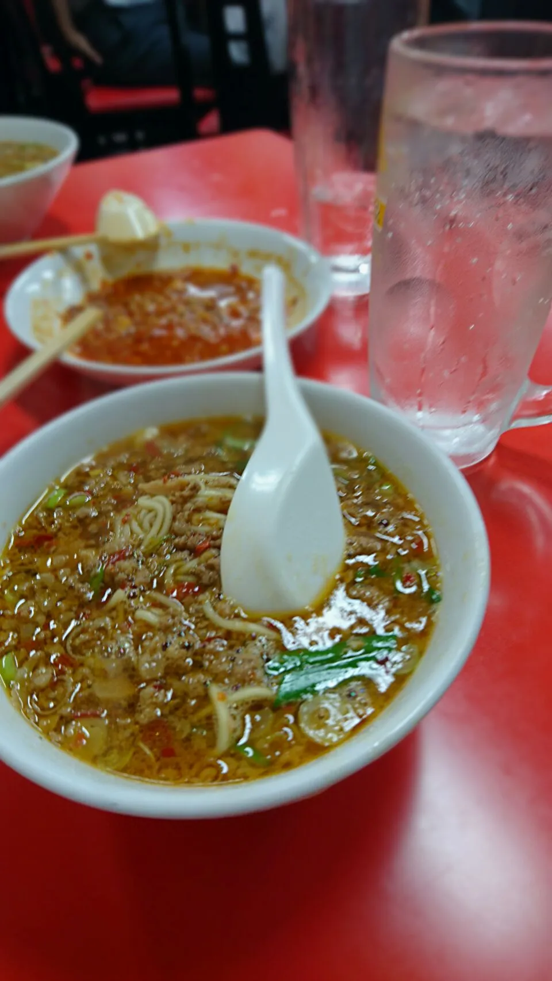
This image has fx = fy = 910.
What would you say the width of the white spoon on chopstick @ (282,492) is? ~0.039 meters.
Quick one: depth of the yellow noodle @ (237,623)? ~0.338 meters.
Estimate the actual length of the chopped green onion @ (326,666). ~0.043 meters.
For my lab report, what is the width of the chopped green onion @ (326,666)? ~0.014 meters.
